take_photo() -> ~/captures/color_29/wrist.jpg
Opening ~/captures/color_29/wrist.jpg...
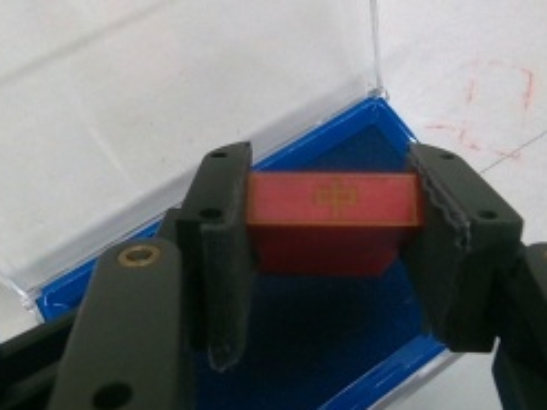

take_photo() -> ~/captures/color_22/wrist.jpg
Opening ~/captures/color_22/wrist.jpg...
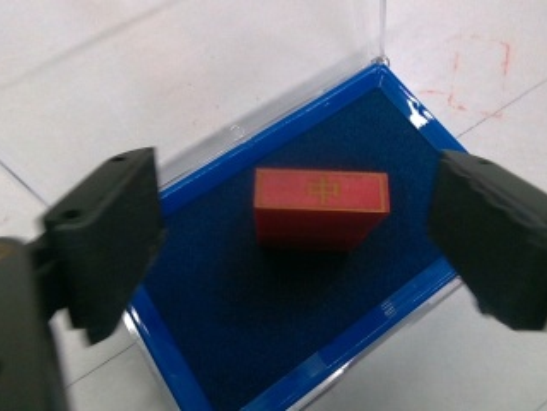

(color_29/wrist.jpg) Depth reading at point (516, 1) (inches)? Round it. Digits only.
8

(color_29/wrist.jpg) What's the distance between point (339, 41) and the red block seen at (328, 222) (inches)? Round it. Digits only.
5

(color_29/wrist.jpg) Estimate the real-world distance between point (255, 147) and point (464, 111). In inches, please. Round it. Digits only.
3

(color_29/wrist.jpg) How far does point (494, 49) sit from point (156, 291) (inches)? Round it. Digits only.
7

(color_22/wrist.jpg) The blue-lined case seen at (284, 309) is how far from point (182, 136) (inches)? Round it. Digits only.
3

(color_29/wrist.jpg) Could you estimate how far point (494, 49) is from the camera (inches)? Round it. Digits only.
8

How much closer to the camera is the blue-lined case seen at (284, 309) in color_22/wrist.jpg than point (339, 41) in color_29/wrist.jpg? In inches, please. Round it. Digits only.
3

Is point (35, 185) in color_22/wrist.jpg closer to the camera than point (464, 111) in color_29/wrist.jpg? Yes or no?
Yes

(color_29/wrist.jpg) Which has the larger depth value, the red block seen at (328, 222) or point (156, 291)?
red block seen at (328, 222)

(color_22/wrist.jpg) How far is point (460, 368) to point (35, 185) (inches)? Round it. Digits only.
7

